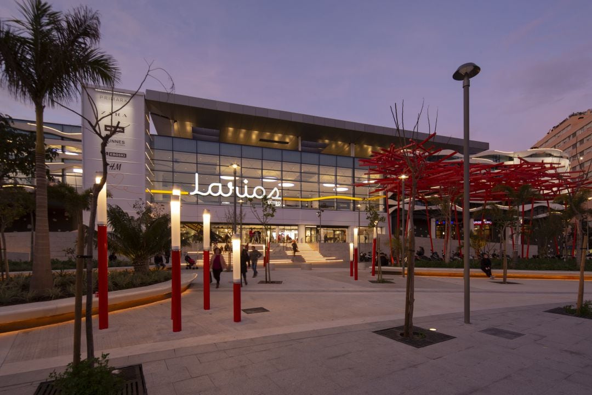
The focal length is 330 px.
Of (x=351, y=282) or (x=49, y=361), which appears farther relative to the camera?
(x=351, y=282)

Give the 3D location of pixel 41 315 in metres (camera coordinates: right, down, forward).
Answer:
(-5.39, 2.50, 6.99)

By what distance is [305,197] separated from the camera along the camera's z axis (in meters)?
45.7

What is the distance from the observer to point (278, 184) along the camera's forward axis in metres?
44.7

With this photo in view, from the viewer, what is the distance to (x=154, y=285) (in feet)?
34.0

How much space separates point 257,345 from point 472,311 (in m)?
6.33

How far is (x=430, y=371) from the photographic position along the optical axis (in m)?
4.69

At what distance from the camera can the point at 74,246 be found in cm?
2764

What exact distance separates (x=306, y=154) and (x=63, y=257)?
29.9 metres

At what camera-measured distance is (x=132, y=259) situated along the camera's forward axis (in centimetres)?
1294

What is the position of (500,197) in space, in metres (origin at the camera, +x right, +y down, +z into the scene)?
(18.42, -0.02, 29.70)

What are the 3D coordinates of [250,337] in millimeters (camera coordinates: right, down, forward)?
(-862, 2658, 6289)

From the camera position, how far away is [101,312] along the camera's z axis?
6832 mm

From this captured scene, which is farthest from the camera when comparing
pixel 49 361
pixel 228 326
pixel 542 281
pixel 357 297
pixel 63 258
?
pixel 63 258

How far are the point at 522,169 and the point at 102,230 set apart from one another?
27720 millimetres

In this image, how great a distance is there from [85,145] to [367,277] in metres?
30.6

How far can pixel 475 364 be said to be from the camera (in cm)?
497

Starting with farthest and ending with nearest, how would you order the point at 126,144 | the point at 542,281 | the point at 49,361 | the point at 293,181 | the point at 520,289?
the point at 293,181
the point at 126,144
the point at 542,281
the point at 520,289
the point at 49,361

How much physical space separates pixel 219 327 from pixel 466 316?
217 inches

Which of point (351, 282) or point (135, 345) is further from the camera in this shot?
point (351, 282)

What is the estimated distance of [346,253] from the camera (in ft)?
124

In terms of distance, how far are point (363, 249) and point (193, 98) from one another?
26.9m

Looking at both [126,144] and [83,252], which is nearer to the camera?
[83,252]
